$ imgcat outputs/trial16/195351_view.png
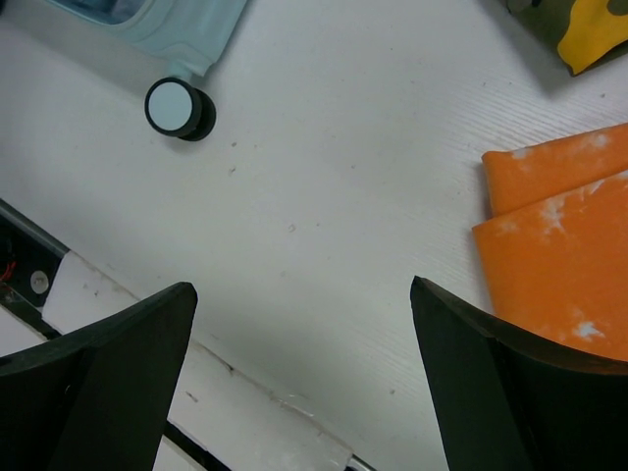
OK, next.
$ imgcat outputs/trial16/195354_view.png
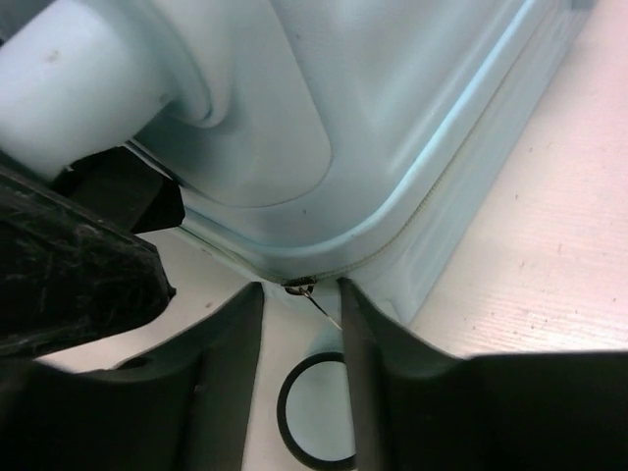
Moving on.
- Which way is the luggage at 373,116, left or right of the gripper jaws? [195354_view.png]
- Right.
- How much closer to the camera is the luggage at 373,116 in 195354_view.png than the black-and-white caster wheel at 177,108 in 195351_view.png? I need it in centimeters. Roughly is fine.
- 26 centimetres.
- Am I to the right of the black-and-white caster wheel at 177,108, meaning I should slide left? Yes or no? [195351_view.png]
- Yes.
